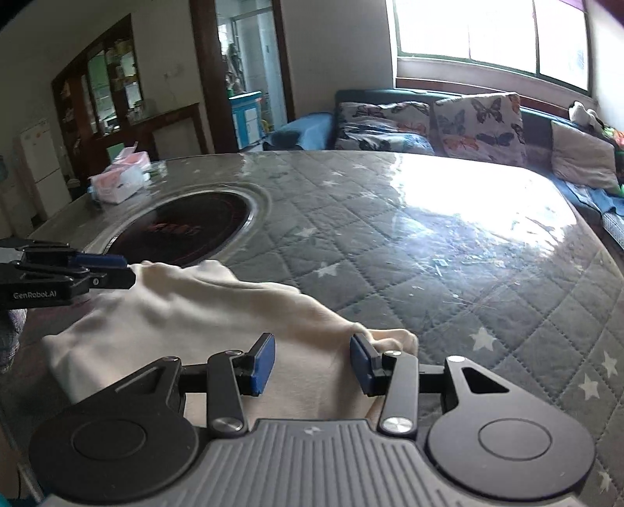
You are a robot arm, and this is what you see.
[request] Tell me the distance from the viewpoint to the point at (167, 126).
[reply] I'd say 7 feet.
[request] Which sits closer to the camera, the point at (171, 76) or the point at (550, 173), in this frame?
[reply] The point at (550, 173), by the look of it.
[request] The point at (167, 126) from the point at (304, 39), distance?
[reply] About 5 feet, straight-line.
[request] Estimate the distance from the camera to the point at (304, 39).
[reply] 5 feet, roughly.
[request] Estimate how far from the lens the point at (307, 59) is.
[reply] The point at (307, 59) sits about 6 feet away.
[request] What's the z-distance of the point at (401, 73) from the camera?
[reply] 7 feet from the camera.
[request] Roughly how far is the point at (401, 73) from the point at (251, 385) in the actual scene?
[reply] ~9 feet
